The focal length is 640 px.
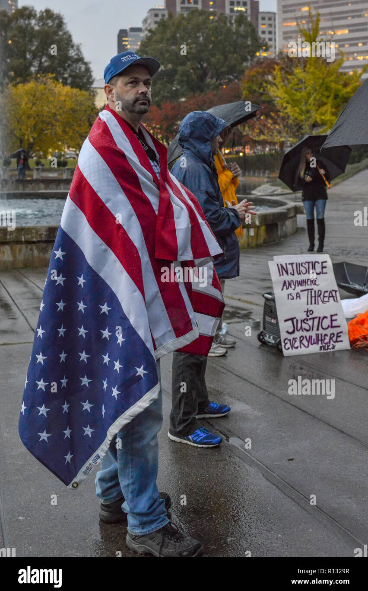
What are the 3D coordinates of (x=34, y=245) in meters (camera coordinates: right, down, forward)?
(-2.53, -0.84, 10.83)

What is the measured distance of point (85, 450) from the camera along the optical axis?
2740 millimetres

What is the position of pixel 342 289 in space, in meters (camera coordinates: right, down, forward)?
(1.98, -0.07, 7.97)

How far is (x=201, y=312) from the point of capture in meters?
3.52

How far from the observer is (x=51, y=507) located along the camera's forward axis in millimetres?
3197

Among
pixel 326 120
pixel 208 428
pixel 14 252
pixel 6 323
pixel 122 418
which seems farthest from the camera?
pixel 326 120

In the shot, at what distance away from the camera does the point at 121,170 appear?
2.64 m

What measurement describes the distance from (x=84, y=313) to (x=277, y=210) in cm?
1201

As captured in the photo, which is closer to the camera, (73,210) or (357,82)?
(73,210)

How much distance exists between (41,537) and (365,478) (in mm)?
1725

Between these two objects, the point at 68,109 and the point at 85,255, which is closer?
the point at 85,255

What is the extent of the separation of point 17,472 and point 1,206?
18344 millimetres

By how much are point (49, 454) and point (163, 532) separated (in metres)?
0.61

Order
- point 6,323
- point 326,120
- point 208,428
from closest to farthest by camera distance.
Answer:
point 208,428 < point 6,323 < point 326,120

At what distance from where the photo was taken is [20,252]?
10.7m

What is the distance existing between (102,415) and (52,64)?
65347 mm

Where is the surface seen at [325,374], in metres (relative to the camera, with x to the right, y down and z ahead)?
(1.15, 0.64, 5.22)

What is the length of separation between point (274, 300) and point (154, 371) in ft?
11.4

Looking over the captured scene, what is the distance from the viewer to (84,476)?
109 inches

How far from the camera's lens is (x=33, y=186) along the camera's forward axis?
105 ft

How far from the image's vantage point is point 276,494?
330 centimetres

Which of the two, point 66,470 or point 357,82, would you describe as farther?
point 357,82

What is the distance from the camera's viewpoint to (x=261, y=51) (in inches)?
2800
